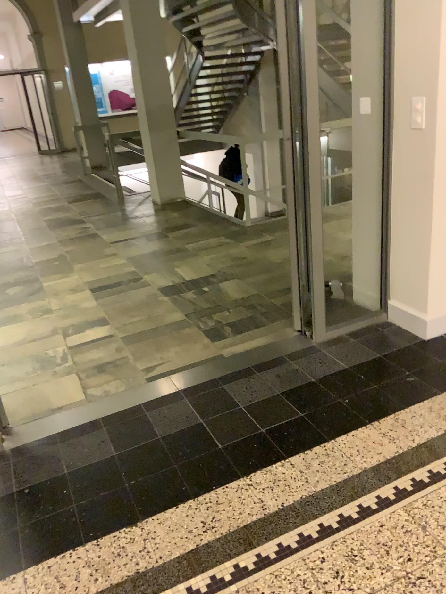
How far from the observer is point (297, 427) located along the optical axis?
2.17 meters

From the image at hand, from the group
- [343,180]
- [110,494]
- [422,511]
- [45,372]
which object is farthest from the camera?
[343,180]

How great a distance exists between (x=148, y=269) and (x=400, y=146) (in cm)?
236

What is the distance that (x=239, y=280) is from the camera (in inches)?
149

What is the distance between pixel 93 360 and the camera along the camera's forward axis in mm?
2886

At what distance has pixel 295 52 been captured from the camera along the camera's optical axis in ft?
7.48

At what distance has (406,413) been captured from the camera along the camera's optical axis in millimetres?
2162

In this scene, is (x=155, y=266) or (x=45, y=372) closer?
(x=45, y=372)

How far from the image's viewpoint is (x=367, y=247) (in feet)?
9.75

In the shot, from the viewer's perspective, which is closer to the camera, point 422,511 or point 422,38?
point 422,511

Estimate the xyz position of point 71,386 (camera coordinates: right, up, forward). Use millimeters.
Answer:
(-786, -467, 2650)

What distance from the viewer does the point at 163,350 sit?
2.90 meters

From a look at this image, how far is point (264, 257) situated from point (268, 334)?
4.64 feet

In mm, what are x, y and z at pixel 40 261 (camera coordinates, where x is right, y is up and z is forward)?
(-1703, 328, 4733)

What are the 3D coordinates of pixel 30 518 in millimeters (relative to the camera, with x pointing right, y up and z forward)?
(-695, -803, 1854)

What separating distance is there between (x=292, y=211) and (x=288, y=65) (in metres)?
0.72

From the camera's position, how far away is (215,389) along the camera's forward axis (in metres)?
2.50

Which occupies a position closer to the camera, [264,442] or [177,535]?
[177,535]

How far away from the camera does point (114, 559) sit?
1.66m

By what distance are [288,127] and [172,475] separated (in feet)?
5.51

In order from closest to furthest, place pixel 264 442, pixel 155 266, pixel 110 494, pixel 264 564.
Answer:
pixel 264 564 → pixel 110 494 → pixel 264 442 → pixel 155 266

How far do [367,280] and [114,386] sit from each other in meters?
1.59

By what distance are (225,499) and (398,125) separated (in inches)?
75.4
